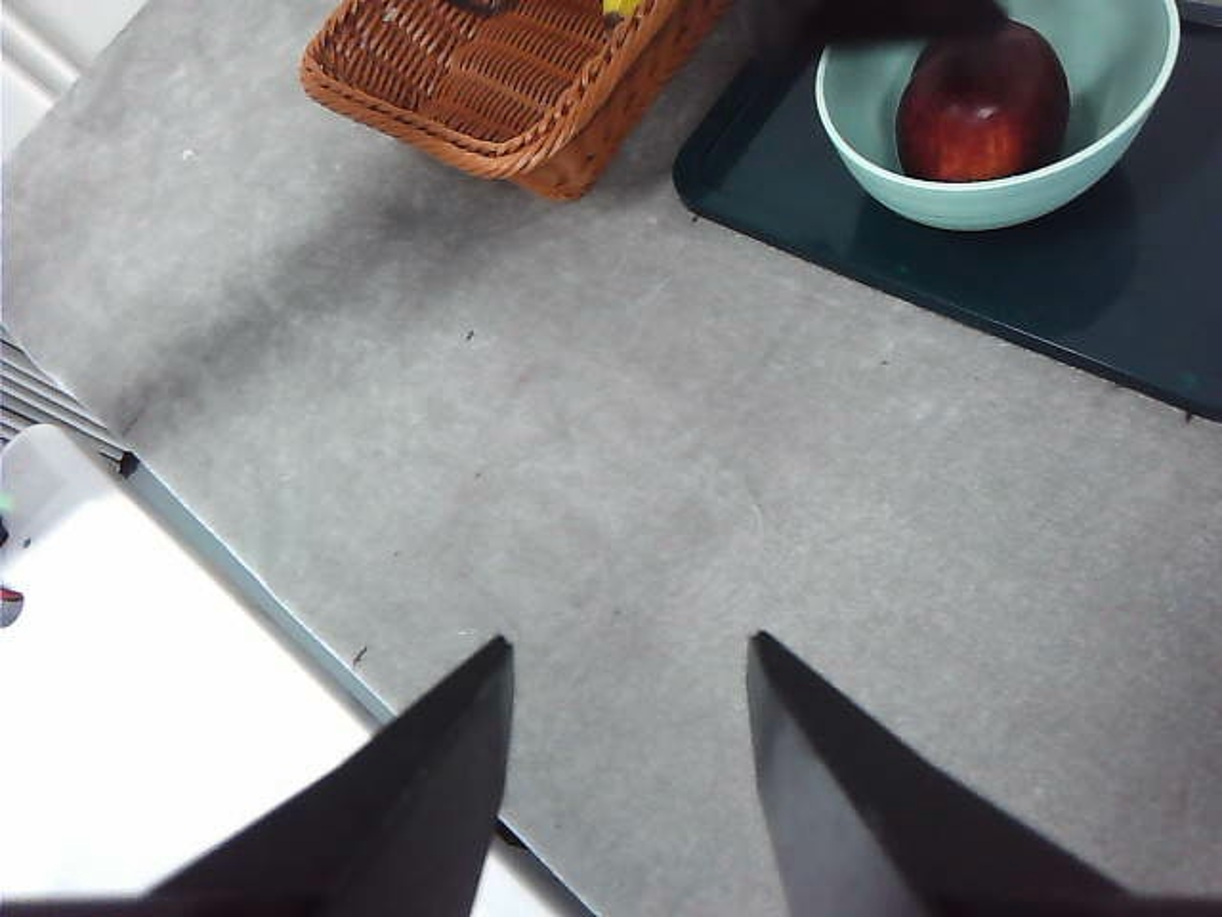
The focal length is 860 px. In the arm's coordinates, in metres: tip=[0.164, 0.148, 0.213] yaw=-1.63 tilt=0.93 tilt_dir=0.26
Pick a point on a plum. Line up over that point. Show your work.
Plum: pixel (984, 100)
Where the gripper would land: (854, 812)
Offset right in the image ≈ 0.080 m
Offset up in the image ≈ 0.219 m
Image right, in the arm's axes = (cos(yaw), sin(yaw)) = (cos(-1.63), sin(-1.63)) = (-0.059, -0.998)
Image up, in the arm's axes = (-sin(yaw), cos(yaw)) = (0.998, -0.059)
Move = offset right × image right + offset up × image up = 0.080 × (-0.059, -0.998) + 0.219 × (0.998, -0.059) = (0.214, -0.093) m
Target = tip + move = (0.164, 0.148) + (0.214, -0.093) = (0.378, 0.055) m
Distance to move = √(0.214² + (-0.093)²) = 0.233 m
Lined up before the move (within 0.02 m)? 0.233 ≥ 0.02, so no
